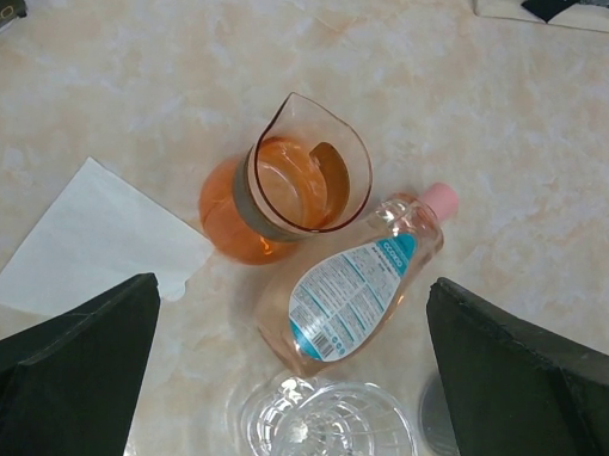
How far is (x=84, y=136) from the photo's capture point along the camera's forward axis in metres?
0.339

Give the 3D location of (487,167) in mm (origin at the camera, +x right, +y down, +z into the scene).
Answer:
(186, -61, 481)

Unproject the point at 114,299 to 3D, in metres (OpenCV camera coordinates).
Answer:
(-0.049, 0.018, 0.118)

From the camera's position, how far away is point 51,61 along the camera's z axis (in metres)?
0.337

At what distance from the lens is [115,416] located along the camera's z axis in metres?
0.113

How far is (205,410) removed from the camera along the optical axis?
0.343 meters

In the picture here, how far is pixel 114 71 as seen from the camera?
35.4cm

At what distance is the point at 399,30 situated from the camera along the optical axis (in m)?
0.464

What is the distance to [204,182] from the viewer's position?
0.368 meters

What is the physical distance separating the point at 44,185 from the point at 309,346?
22.0 cm

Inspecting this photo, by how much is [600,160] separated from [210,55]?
45.3 centimetres

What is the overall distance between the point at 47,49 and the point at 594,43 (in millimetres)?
598

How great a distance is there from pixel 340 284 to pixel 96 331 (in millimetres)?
252

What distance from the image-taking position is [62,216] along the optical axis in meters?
0.325

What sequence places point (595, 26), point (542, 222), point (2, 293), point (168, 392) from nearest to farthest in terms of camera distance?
point (2, 293) → point (168, 392) → point (542, 222) → point (595, 26)

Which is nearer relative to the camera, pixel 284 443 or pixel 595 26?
pixel 284 443

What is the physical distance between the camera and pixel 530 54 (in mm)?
529

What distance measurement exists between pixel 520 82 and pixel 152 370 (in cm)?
47.1

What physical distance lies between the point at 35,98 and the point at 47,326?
0.294 metres

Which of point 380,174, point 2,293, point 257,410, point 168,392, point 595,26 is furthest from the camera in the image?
point 595,26

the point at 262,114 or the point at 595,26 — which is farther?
the point at 595,26

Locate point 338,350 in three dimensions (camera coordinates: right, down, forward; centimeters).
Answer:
(2.4, 8.9, 33.8)

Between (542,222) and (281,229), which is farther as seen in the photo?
(542,222)
